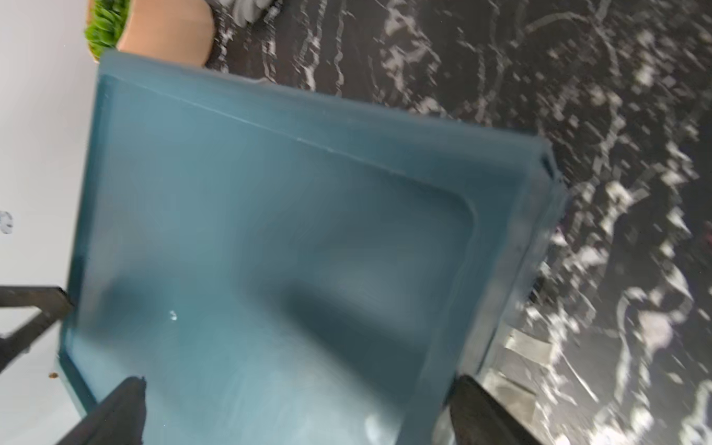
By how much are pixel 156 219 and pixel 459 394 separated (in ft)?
0.426

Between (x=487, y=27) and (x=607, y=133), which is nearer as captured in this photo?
(x=607, y=133)

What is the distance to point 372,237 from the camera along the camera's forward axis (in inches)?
3.79

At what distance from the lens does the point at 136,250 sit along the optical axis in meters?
0.152

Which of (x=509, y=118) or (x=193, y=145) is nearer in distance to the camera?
(x=193, y=145)

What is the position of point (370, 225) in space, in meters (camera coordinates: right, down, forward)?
(0.003, 0.000, 0.097)

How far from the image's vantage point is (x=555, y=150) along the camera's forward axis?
0.270m

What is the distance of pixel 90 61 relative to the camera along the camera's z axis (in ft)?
1.715

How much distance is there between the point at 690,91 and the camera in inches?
9.36

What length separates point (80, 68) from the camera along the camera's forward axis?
1.676ft

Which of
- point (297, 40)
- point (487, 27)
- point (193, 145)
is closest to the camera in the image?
point (193, 145)

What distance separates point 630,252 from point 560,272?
0.127ft

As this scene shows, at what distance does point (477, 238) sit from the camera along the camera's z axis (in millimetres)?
85

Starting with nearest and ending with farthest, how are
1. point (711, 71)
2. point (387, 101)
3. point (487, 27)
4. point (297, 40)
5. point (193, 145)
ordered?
point (193, 145)
point (711, 71)
point (487, 27)
point (387, 101)
point (297, 40)

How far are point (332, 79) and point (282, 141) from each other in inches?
10.80

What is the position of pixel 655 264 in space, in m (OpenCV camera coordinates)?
(0.178, 0.022, 0.249)

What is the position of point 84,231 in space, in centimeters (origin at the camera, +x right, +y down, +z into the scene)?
(-15.3, 0.5, 17.6)

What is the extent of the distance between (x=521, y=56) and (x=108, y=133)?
28.3cm

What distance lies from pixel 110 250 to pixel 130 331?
4.0 centimetres

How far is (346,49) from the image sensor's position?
0.348 metres

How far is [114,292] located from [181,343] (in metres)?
0.059

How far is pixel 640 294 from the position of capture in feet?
0.831

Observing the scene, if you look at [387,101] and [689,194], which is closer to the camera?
[689,194]
